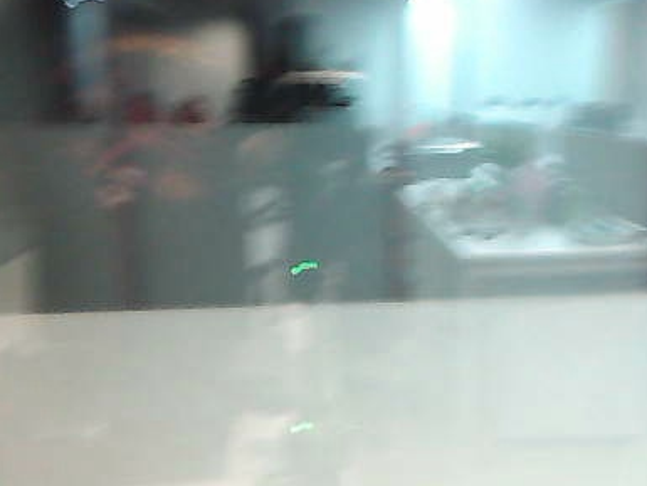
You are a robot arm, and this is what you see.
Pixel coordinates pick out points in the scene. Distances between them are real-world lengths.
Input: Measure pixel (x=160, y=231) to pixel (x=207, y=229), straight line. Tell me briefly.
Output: Roughly 0.07 meters in a straight line.
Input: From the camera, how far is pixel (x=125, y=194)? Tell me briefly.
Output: 1.28 meters.
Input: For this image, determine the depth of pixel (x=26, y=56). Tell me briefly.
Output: Around 3.11 meters.
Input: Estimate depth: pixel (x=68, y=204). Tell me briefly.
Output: The camera is 1.28 meters from pixel (x=68, y=204).
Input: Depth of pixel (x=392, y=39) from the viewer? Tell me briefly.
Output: It's 3.28 meters away.
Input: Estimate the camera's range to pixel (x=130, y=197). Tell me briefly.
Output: Pixel (x=130, y=197) sits about 1.28 meters away.
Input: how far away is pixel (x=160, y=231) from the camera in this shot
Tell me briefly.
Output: Roughly 1.28 meters from the viewpoint.
